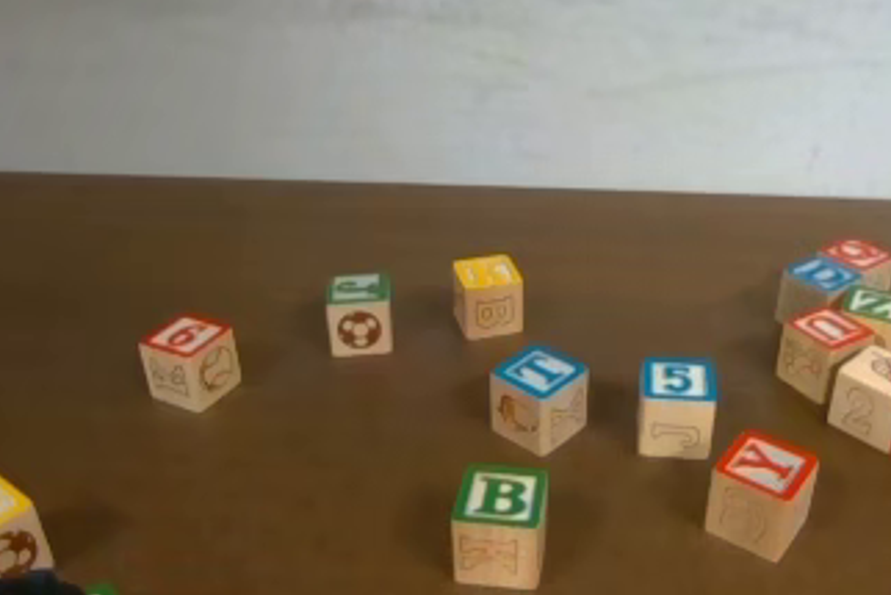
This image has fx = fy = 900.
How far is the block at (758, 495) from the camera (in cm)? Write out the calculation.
Actual size ≈ 4.0 cm
Endpoints: (737, 542), (783, 445)
Size in the image = √((783 − 737)² + (542 − 445)²) = 107 px
Distance from the camera = focal length × actual size / size in the image = 900 × 4.0 / 107 = 33.6 cm
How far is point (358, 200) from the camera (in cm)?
61.1
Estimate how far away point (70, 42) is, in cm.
60.1
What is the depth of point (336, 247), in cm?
54.9
